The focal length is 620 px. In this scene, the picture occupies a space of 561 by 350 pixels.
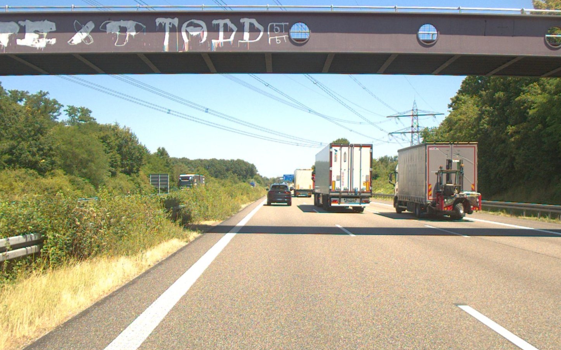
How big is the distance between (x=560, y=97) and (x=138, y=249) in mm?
33124

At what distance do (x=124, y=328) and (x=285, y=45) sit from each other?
45.4 feet

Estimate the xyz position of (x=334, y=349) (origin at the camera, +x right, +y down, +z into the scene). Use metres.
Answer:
(0.52, 1.60, 5.99)

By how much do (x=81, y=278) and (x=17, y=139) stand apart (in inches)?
2975

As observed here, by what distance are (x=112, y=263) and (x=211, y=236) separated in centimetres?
849

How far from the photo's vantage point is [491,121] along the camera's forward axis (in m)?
51.4

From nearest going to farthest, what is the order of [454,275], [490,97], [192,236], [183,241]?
[454,275] → [183,241] → [192,236] → [490,97]

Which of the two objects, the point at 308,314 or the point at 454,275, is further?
the point at 454,275

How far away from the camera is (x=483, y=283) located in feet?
33.2

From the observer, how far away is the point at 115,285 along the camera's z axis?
955 centimetres

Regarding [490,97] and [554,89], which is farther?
[490,97]

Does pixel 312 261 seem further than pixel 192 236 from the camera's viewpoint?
No

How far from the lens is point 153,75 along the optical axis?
22.8m

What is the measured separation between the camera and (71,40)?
19.4 metres

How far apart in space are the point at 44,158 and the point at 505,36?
6742 cm

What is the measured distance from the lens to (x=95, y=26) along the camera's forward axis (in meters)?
19.4

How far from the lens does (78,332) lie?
6.55 m

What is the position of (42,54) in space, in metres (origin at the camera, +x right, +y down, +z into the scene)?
(-7.34, -3.54, 19.39)

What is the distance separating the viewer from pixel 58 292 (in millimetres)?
7686

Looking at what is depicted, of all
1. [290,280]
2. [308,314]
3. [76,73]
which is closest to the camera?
[308,314]

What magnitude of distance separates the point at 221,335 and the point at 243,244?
33.1 ft

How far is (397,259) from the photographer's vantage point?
529 inches

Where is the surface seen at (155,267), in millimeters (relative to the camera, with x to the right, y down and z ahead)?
(-2423, 1710, 12073)
